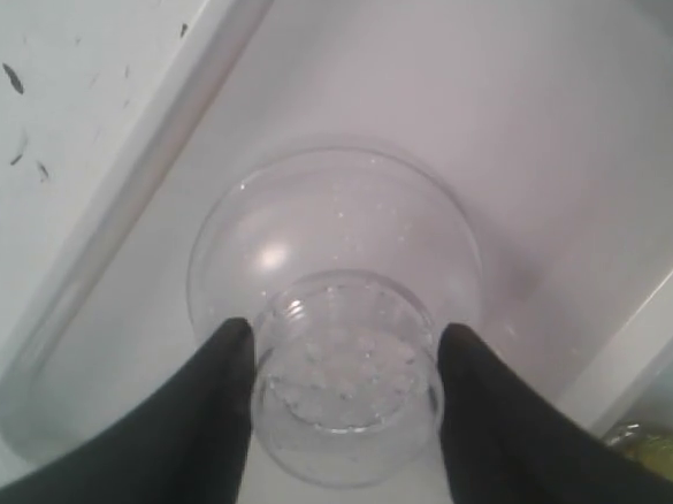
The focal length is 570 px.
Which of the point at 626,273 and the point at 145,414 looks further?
the point at 626,273

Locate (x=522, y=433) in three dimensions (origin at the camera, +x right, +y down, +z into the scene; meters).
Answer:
(0.024, 0.023, 0.075)

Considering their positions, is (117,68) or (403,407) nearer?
(403,407)

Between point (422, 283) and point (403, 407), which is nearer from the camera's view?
point (403, 407)

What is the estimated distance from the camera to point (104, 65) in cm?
15.3

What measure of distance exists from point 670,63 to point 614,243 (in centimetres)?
5.3

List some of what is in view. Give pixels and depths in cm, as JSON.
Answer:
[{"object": "tray", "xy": [147, 184], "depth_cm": 16.3}, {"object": "lid", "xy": [329, 231], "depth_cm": 15.9}]

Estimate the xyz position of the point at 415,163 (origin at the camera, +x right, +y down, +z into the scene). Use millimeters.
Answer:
(23, -26, 164)

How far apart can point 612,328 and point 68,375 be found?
0.171m

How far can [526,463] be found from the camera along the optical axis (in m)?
0.072

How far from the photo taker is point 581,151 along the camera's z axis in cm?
16.5

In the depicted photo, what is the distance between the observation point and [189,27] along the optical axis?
0.150 metres

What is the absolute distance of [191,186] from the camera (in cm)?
16.4

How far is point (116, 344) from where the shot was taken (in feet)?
0.582

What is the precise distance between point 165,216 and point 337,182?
0.051 meters

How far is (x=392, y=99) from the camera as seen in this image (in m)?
0.159

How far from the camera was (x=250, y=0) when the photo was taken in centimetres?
14.9

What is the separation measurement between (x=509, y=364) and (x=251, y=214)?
0.310 feet
